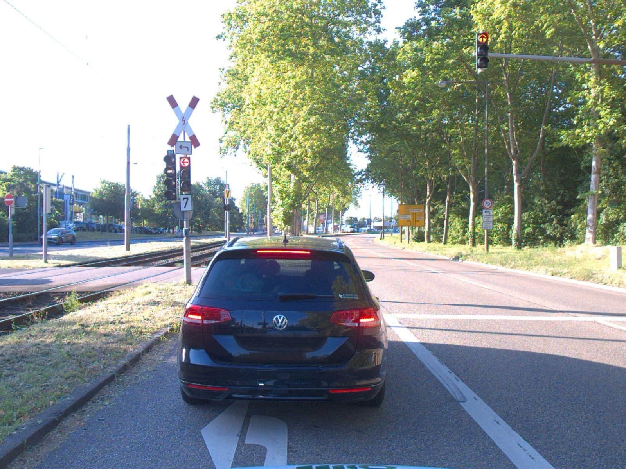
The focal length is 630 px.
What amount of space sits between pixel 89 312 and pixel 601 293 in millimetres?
13207

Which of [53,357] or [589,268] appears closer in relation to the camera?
[53,357]

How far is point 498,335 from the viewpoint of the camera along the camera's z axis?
9534 millimetres

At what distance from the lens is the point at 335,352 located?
15.6 ft

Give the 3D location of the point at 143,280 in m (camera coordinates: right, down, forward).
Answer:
(-4.92, 1.28, 18.29)

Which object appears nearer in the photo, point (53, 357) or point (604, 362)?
point (53, 357)

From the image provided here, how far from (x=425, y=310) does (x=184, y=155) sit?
6902mm

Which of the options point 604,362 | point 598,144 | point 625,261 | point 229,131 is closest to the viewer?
point 604,362

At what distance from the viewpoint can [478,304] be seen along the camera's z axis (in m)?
13.7

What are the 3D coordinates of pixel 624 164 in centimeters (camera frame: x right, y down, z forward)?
(1756, -376, 3557)

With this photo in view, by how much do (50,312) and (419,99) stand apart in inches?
1583

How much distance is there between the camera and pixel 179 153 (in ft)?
50.3

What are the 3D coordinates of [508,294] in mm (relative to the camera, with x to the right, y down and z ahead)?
(5025, 1468, 16280)

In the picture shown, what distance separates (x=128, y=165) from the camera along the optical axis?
4245 centimetres

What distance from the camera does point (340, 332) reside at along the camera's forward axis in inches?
188

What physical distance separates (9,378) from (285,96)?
31.9 metres

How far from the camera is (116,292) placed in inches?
587

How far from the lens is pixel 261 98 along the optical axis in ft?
130

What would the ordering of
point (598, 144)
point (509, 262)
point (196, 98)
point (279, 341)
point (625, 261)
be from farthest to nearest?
point (598, 144) > point (509, 262) > point (625, 261) > point (196, 98) > point (279, 341)

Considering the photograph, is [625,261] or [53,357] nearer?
[53,357]

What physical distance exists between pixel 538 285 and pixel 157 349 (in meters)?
14.3

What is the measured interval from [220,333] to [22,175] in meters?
75.3

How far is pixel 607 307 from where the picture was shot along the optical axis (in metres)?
13.5
